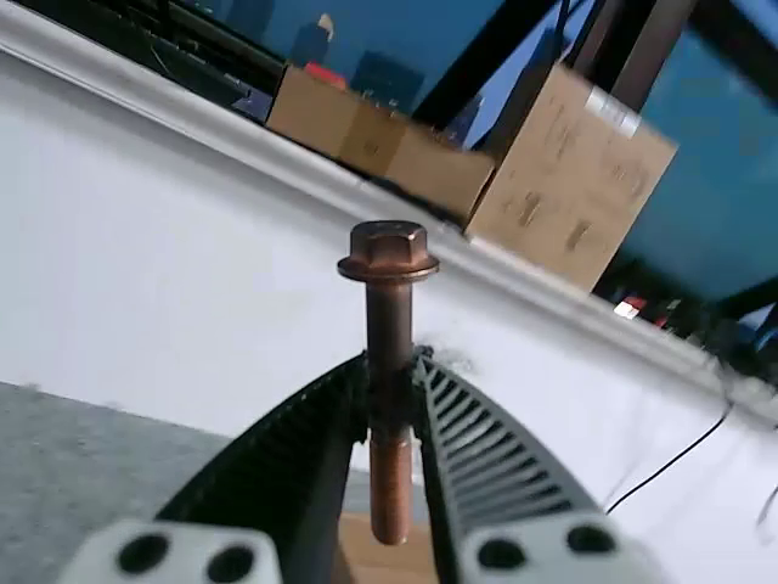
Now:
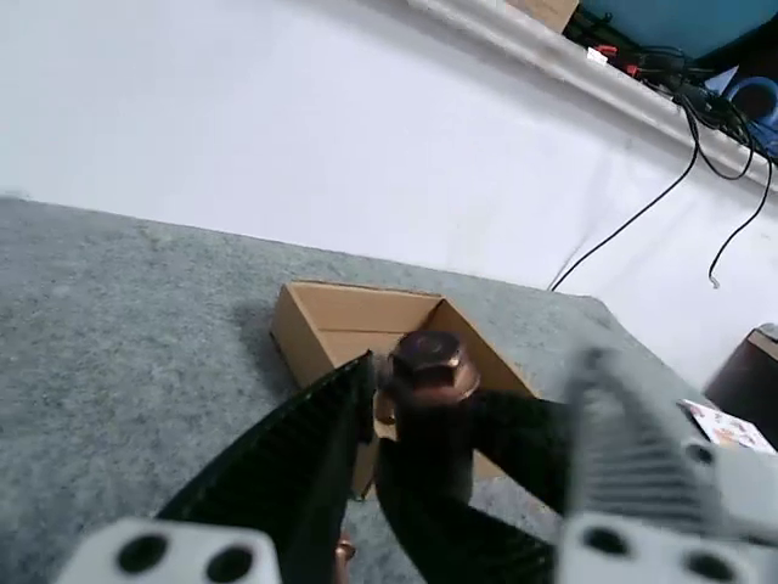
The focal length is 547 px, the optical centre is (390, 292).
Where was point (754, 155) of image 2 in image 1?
out of view
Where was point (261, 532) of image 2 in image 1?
on the gripper
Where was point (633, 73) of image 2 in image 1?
[662, 325]
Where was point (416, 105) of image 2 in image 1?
[463, 344]
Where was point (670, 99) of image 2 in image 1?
[700, 348]
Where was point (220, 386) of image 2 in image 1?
out of view
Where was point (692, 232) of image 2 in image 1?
[737, 477]
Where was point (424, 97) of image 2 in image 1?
[471, 338]
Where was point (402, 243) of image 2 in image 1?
hidden
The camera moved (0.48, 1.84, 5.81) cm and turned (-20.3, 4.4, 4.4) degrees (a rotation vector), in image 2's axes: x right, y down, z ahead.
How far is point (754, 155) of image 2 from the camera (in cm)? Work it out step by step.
Same point in image 1: out of view, so can't triangulate
Estimated depth: about 66.4 cm
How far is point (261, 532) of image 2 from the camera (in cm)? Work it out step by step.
Same point in image 1: it moves with the camera, so can't triangulate
Estimated depth: about 8.4 cm
